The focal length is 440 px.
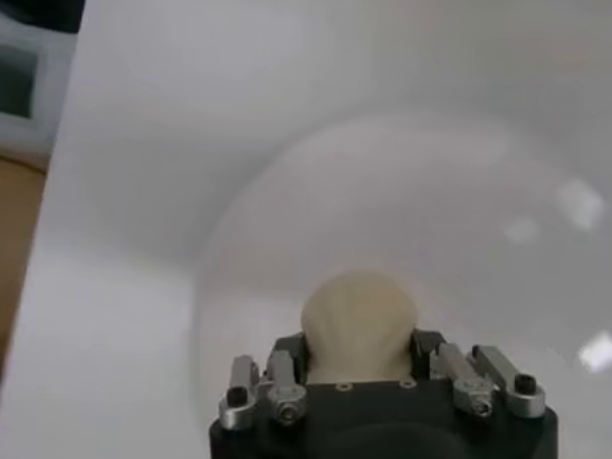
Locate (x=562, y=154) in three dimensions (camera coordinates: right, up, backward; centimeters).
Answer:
(19.4, 5.7, -31.9)

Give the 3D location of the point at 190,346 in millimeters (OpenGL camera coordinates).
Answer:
(-79, -81, -309)

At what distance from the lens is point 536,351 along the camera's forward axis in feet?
1.013

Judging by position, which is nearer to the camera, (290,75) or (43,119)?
(290,75)

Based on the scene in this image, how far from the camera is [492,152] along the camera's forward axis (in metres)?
0.305

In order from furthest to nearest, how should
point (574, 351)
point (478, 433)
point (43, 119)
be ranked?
point (43, 119)
point (574, 351)
point (478, 433)

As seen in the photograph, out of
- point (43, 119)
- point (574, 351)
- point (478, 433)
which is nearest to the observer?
point (478, 433)

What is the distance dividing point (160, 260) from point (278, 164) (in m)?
0.107

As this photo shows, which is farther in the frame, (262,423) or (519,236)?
(519,236)

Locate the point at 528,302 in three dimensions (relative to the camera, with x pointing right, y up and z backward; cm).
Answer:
(16.5, -5.4, -31.1)

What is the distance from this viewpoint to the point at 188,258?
315 millimetres

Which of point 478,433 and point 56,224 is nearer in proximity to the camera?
point 478,433

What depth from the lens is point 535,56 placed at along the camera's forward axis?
0.324 m

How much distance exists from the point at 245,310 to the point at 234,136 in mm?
124

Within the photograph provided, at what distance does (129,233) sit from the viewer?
1.038 ft

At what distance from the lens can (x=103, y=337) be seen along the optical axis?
0.313 m

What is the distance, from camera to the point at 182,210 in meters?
0.317

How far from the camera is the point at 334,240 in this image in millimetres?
313

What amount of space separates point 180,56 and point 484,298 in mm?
282

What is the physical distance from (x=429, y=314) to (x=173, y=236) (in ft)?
0.627

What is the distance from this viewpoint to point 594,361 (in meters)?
0.308

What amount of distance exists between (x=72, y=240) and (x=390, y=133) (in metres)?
0.235

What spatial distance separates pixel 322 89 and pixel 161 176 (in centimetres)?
13.1
